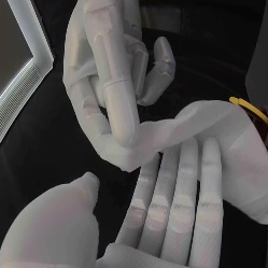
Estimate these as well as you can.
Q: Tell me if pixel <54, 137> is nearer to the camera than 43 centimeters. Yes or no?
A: No
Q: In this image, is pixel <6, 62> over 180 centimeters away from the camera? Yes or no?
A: No
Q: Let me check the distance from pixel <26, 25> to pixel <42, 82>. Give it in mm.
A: ~499 millimeters
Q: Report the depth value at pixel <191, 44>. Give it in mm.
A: ~1015 millimeters
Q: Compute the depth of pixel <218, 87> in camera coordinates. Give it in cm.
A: ~89.0 centimeters
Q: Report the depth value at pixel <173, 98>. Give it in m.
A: ~0.928 meters
